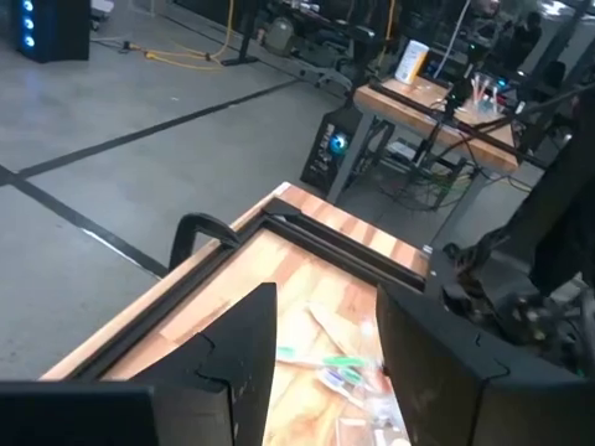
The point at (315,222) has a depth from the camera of 75.6 centimeters.
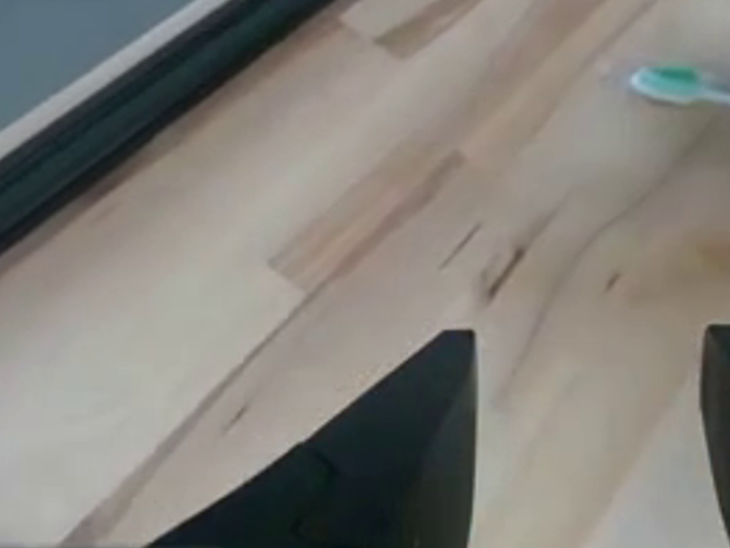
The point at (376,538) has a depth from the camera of 6.2 centimeters.
